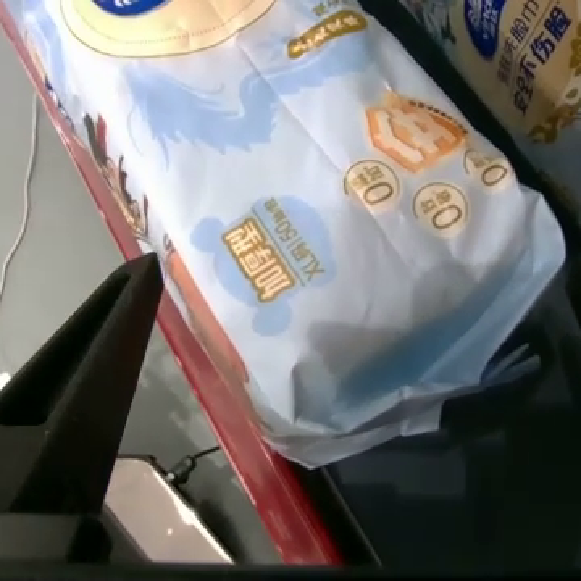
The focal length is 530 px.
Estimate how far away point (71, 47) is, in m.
0.128
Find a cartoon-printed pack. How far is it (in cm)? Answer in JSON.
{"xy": [339, 218], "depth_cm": 9.8}
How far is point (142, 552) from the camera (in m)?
0.819
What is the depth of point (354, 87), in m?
0.111
